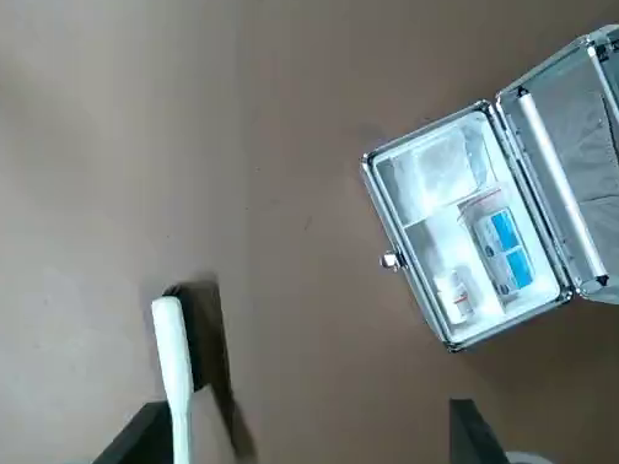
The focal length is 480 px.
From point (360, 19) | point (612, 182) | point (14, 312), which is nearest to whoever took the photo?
point (612, 182)

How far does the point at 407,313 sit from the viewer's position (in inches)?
25.67

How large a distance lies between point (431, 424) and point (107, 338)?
1.545 ft

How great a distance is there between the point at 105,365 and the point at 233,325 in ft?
0.627

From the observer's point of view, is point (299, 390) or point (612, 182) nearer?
point (612, 182)

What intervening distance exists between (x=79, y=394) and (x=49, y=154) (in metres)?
0.339

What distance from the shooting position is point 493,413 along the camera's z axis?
2.126ft

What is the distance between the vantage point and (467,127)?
1.732 ft

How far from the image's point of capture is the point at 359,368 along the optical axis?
659 mm

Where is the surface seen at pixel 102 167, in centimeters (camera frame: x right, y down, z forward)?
(-28.4, -8.9, 67.5)

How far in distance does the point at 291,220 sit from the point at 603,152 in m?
0.383

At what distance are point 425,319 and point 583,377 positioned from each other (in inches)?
9.42

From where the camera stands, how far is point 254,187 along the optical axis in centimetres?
66.1

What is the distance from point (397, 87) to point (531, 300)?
32.7 cm

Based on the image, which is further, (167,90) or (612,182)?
(167,90)

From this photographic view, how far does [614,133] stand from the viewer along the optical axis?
0.399 m

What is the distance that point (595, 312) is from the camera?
63.4cm

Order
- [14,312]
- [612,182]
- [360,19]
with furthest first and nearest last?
[14,312], [360,19], [612,182]

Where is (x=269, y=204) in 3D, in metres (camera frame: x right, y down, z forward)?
(-0.054, -0.038, 0.660)

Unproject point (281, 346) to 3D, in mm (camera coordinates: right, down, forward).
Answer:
(-38, 160, 665)

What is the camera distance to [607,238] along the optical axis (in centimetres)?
47.1

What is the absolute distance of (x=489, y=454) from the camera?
10.3cm
